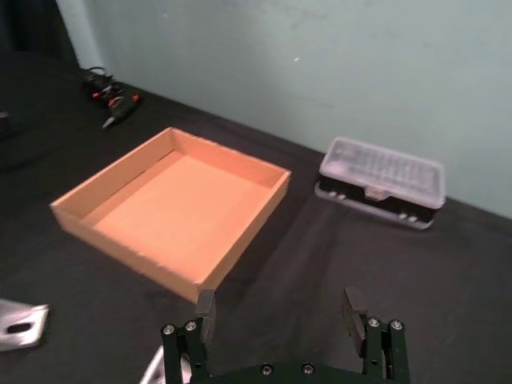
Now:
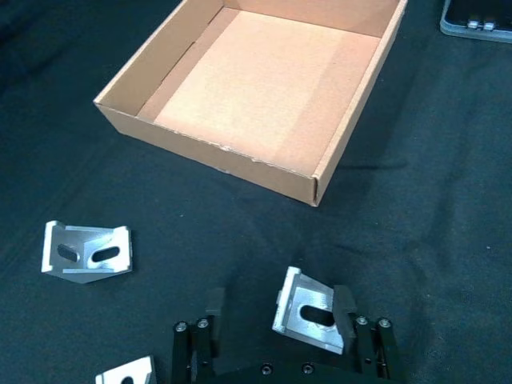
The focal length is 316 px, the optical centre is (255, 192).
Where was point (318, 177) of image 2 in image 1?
[199, 283]
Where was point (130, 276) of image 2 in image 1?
[34, 350]
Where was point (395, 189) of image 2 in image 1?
[262, 300]
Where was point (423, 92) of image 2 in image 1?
[296, 233]
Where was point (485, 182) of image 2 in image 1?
[323, 301]
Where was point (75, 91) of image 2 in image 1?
[38, 191]
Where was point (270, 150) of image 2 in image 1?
[178, 260]
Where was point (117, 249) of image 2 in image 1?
[29, 325]
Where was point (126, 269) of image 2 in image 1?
[31, 342]
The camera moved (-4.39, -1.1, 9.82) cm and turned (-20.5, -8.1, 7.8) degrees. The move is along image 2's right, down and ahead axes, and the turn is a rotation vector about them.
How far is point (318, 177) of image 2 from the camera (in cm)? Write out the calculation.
Match in image 1: (199, 283)
Lens distortion: small
With the camera's turn undone = (199, 283) rotated by (20.5, 8.1, -7.8) degrees = (250, 171)
Parallax in x = 250 - 318 = -68 px
Pixels from centre = 250 - 255 = -5 px
Depth = (focal length * move right - pixels from centre * move ahead) / parallax = (316 * (-4.39) - (-5) * 9.82) / (-68) = (-1387.24 - (-49.1)) / (-68) = -1338.14 / (-68) = 19.7 cm
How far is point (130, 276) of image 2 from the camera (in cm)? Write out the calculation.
Match in image 1: (34, 350)
Lens distortion: small
With the camera's turn undone = (34, 350) rotated by (20.5, 8.1, -7.8) degrees = (126, 239)
Parallax in y = 239 - 276 = -37 px
Pixels from centre = 239 - 192 = 47 px
Depth = (focal length * move down - pixels from centre * move ahead) / parallax = (316 * (-1.1) - 47 * 9.82) / (-37) = (-347.6 - 461.54) / (-37) = -809.14 / (-37) = 21.9 cm
